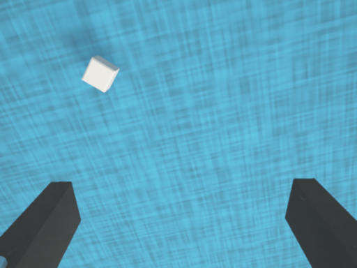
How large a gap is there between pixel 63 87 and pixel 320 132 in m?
0.24

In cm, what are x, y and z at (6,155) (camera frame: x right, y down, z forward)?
(-16.6, 2.0, 22.8)

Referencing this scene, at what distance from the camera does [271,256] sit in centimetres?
29.2

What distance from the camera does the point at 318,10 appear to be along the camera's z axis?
0.19 m

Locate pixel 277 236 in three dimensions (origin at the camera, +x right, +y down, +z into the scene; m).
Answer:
(0.116, 0.120, 0.280)

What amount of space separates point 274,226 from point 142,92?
212 mm

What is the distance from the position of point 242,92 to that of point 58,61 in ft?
0.52

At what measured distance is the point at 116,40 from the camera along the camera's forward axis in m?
0.19

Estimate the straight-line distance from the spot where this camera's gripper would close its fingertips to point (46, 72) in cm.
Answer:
17.0

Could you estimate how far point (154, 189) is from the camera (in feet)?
0.81

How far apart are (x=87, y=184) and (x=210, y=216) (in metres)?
0.14

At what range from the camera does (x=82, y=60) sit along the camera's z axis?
19.7 centimetres

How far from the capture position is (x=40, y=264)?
7.5cm

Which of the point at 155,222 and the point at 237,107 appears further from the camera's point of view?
the point at 155,222

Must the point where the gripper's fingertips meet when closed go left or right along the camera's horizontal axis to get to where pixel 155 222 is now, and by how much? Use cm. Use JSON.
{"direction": "left", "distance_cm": 2.8}

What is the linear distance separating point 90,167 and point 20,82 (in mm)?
96

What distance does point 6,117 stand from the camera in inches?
8.40

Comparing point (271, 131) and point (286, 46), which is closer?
point (286, 46)

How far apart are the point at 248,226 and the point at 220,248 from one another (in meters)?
0.04

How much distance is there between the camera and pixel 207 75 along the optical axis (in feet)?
0.67

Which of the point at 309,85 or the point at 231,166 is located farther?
the point at 231,166

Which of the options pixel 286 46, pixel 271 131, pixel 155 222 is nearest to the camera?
pixel 286 46

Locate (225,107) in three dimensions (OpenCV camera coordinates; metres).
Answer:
(0.043, -0.025, 0.217)

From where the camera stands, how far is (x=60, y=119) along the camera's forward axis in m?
0.22

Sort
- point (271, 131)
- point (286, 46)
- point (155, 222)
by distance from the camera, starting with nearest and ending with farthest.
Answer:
point (286, 46) < point (271, 131) < point (155, 222)

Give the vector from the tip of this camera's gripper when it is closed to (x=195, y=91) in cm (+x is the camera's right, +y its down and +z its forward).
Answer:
(1.4, -6.6, 10.9)
